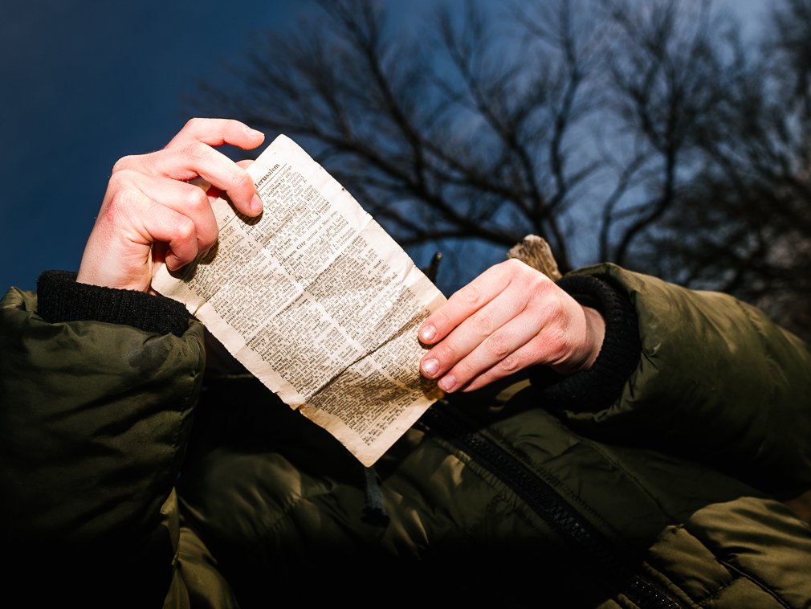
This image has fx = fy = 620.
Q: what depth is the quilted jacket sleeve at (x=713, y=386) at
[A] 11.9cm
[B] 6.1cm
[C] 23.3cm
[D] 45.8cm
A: [D]
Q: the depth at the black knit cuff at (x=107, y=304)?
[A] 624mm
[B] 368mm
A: [B]
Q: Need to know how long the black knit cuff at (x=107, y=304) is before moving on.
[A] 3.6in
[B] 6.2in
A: [A]
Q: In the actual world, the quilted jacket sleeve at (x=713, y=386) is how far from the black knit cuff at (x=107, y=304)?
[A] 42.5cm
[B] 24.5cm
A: [A]
